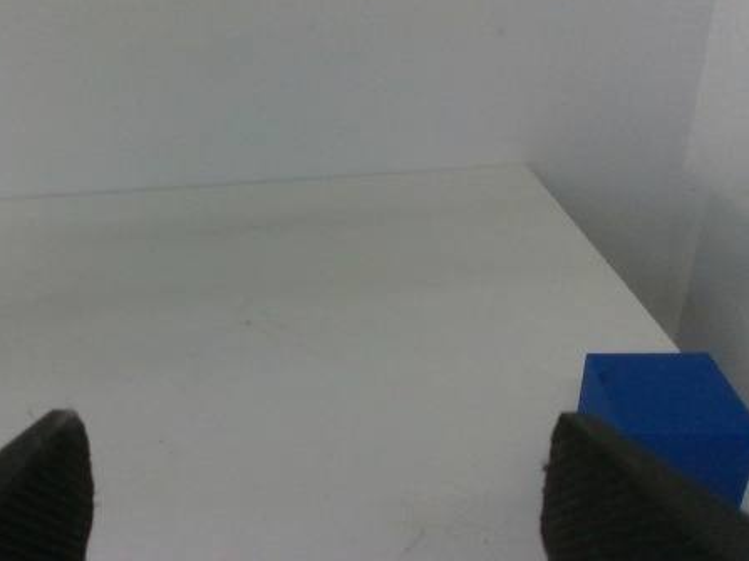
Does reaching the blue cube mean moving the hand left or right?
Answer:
Right.
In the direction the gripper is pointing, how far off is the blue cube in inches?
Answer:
Approximately 6.3 in.
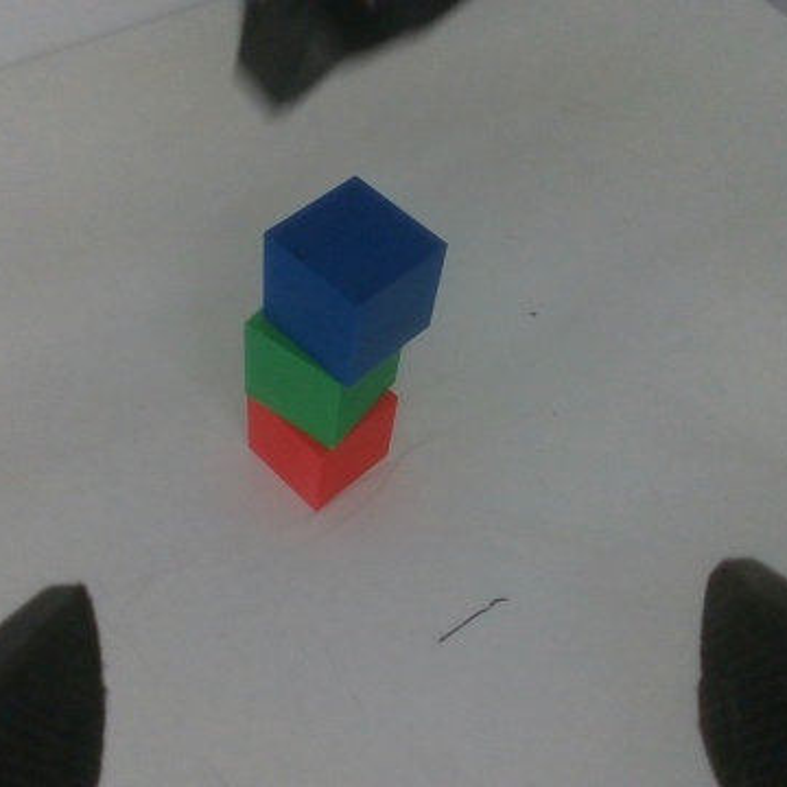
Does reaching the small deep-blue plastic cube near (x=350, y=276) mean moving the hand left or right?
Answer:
Left.
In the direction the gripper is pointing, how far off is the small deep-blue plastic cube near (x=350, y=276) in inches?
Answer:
Approximately 10.4 in.
